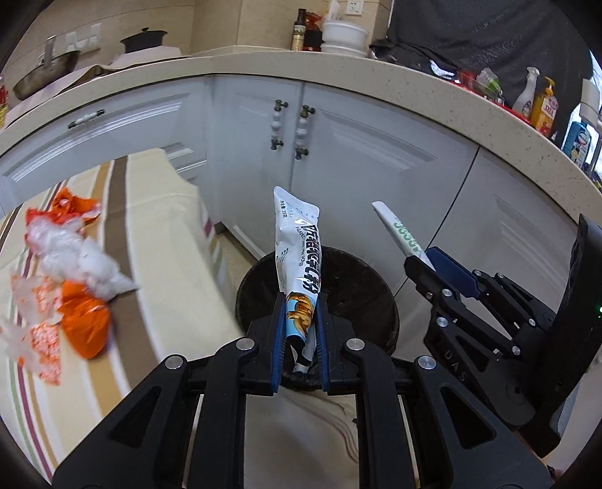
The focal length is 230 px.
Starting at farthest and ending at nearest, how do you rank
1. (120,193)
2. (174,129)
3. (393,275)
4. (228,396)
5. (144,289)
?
(174,129) > (393,275) > (120,193) > (144,289) > (228,396)

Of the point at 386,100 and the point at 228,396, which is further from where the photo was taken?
the point at 386,100

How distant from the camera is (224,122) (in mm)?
639

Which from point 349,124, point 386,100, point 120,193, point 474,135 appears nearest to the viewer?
point 474,135

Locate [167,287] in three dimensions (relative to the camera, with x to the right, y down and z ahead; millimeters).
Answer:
(-104, 34, 155)

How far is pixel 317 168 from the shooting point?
18.59 inches

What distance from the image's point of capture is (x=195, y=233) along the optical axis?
0.679 ft

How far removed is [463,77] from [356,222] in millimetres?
674

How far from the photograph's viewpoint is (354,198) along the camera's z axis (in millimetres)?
441

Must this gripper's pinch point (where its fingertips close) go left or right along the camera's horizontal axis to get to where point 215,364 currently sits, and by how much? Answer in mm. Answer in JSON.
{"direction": "left", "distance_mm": 28}

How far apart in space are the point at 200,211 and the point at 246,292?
0.170 m

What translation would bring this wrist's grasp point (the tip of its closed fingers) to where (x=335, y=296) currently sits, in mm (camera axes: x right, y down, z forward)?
(70, 79, 354)

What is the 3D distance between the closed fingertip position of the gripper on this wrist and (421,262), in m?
0.092

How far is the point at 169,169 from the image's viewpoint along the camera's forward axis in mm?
291

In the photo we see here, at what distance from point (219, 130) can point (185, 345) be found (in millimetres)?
738

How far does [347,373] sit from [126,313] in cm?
15.9

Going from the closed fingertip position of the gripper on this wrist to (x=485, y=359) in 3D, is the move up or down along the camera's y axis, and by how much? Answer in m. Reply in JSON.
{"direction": "down", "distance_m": 0.024}

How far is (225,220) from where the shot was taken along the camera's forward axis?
961 mm

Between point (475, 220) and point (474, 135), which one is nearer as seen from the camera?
point (474, 135)

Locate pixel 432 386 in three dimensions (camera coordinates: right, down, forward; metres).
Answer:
(0.041, 0.045, 0.054)

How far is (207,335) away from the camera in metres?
0.135

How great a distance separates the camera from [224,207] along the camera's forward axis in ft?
2.967

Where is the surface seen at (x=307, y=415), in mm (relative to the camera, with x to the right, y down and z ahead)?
(5, 135, 146)

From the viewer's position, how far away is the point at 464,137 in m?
0.245

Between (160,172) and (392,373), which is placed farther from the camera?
(160,172)

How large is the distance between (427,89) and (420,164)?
12.4 cm

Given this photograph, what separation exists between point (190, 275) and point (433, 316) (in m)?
0.173
